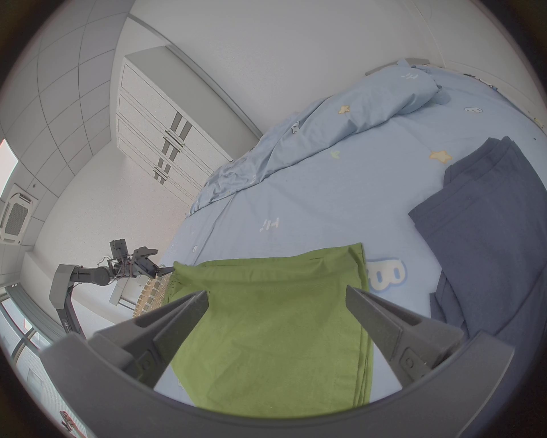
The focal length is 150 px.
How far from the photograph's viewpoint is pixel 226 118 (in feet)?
4.028

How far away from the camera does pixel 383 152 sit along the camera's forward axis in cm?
22.1

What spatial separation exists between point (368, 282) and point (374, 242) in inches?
1.89

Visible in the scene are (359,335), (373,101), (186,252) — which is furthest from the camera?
(186,252)

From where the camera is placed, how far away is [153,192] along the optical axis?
2.082 m

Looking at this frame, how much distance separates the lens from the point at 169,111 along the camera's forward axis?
92.5 centimetres

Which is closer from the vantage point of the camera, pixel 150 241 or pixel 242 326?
pixel 242 326

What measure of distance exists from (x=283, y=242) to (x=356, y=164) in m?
0.206

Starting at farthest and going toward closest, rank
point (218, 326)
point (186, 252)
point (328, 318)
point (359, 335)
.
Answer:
point (186, 252) > point (218, 326) > point (328, 318) > point (359, 335)

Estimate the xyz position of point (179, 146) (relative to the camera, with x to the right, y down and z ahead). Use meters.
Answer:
(-0.931, -0.735, 1.240)

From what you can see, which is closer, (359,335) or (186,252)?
(359,335)

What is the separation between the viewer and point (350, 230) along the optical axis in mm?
185

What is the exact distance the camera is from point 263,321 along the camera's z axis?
0.168 meters

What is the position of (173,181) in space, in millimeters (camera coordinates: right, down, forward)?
(-1415, -540, 1829)

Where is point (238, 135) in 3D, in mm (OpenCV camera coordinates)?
(-333, -832, 1320)

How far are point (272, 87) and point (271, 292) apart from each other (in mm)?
1519

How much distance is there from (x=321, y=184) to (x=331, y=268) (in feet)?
0.586

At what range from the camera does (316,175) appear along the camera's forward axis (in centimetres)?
31.9

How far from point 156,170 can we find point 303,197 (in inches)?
91.66

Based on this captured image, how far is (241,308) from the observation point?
0.206 metres

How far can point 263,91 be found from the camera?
1.081 meters

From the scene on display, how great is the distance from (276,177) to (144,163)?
2349 millimetres

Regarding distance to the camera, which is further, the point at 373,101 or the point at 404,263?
the point at 373,101
